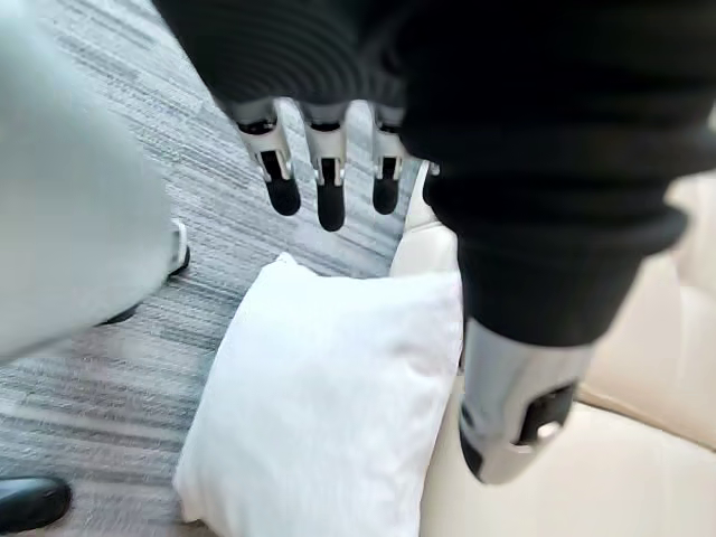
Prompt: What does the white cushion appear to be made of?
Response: The white cushion appears to be covered in soft fabric.

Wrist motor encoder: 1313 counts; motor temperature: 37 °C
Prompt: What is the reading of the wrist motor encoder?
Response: The wrist motor encoder reads 1313 counts.

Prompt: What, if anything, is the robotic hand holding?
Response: The robotic hand does not appear to be holding anything.

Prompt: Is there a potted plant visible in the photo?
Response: No, there is not.

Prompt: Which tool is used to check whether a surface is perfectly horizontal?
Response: A spirit level.

Prompt: The white cushion at (326, 415) or pixel (233, 311), which one's closer?
Response: The white cushion at (326, 415).

